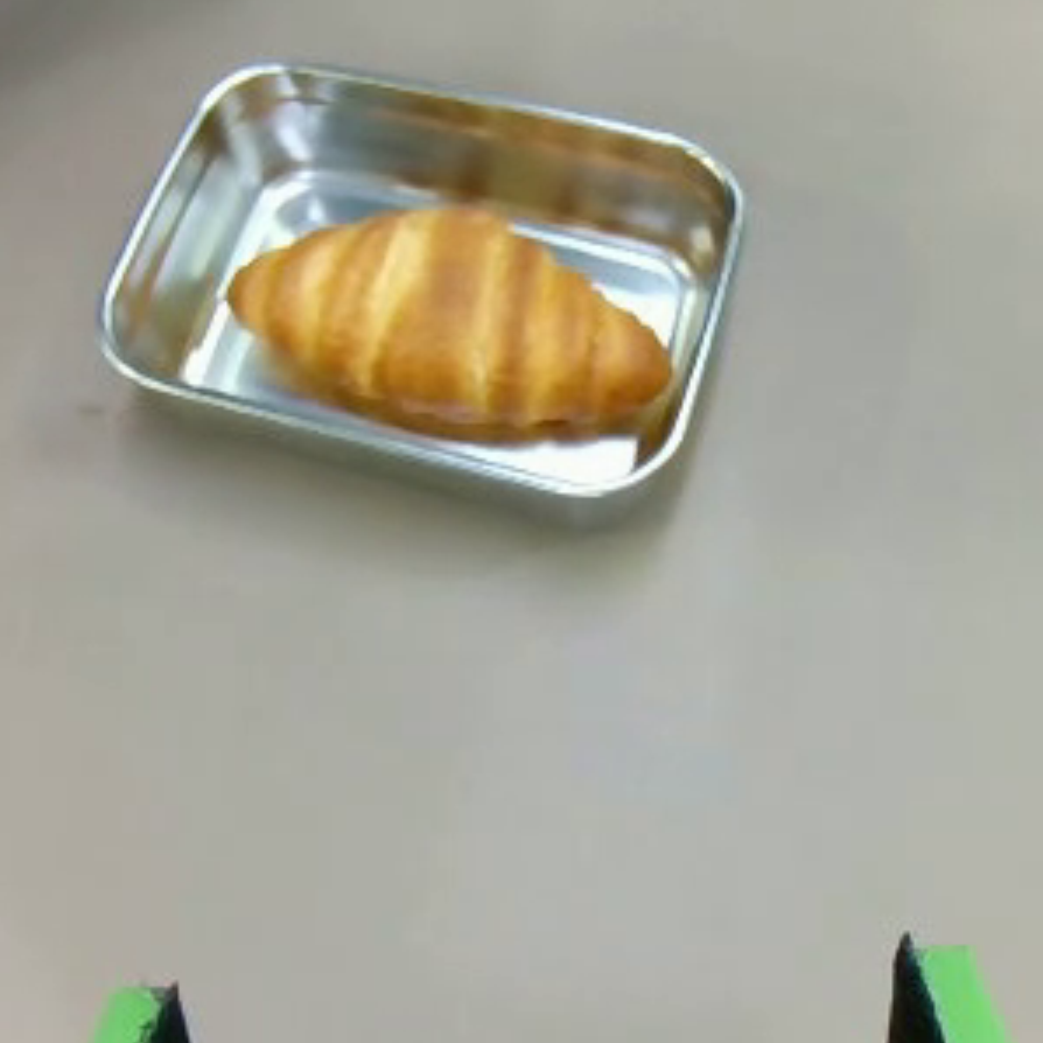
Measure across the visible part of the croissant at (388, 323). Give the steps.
Real span ~ 13.0 cm
Edges: (246, 323), (642, 323)
Span in pixels = 642 - 246 = 396 px
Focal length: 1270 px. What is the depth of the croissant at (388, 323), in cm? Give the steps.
Depth = focal length * real span / span in pixels = 1270 * 13.0 / 396 = 41.7 cm
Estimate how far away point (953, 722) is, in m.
0.387
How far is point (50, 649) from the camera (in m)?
0.406
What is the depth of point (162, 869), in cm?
38.5
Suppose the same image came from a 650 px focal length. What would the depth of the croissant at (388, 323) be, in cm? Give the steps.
Depth = focal length * real span / span in pixels = 650 * 13.0 / 396 = 21.3 cm
